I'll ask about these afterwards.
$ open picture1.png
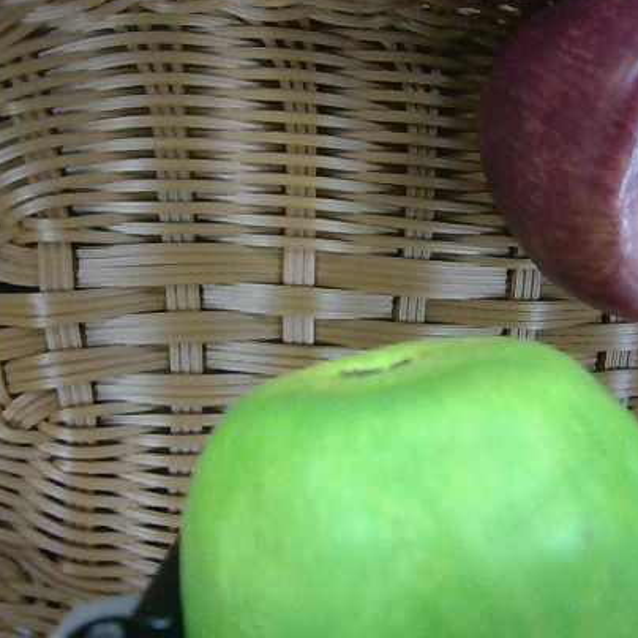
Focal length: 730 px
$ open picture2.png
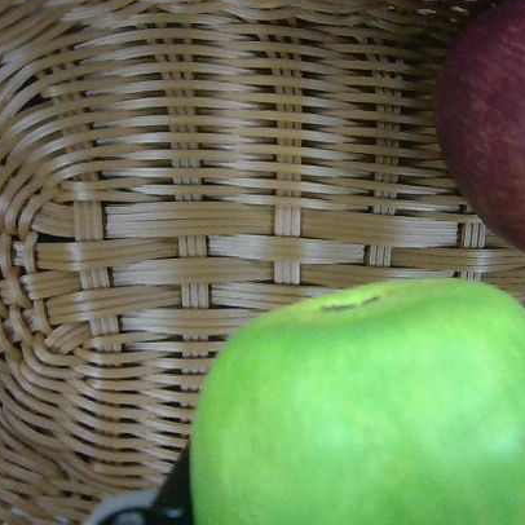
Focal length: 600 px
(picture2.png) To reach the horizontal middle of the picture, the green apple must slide left.
